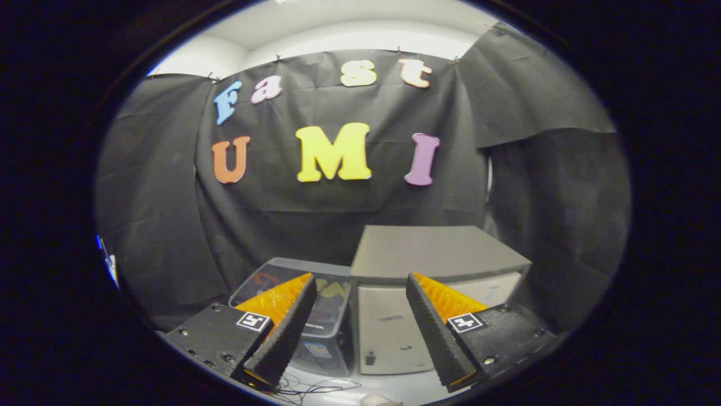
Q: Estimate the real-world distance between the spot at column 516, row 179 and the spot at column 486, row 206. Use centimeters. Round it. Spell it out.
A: sixteen centimetres
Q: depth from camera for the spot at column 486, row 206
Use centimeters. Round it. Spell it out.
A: fifty-one centimetres
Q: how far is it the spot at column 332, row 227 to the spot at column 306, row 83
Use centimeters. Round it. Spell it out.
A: fifty-three centimetres
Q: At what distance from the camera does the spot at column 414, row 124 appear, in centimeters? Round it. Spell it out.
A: forty-six centimetres
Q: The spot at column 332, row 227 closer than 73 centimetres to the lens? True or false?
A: true
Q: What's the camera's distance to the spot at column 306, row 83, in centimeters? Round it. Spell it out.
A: forty-two centimetres
